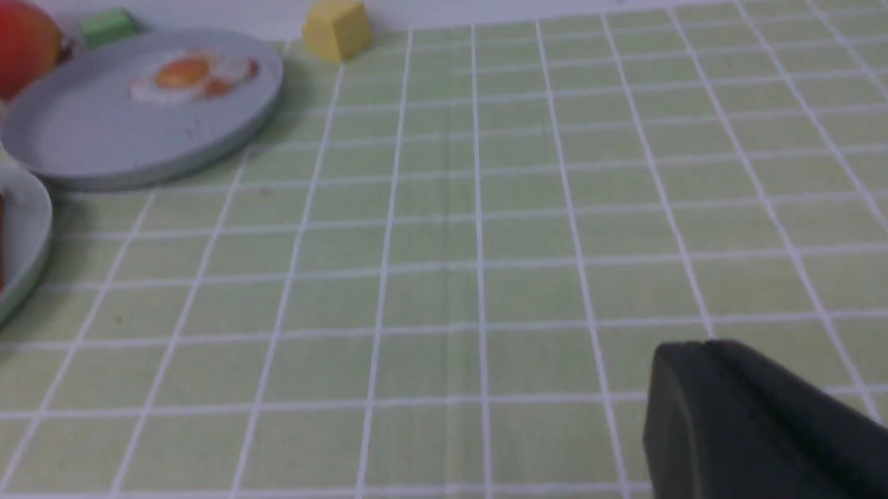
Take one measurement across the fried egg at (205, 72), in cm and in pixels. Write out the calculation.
Physical size ≈ 9.1 cm
Opposite edges: (129, 88), (256, 62)
Size in the image = √((256 − 129)² + (88 − 62)²) = 130 px
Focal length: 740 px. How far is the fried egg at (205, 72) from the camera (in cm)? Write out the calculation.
Depth = focal length × physical size / size in the image = 740 × 9.1 / 130 = 51.8 cm
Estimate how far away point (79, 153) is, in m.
0.474
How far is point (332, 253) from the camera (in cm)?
38.1
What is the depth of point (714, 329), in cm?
31.5
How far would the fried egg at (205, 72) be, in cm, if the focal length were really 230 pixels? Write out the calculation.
Depth = focal length × physical size / size in the image = 230 × 9.1 / 130 = 16.1 cm
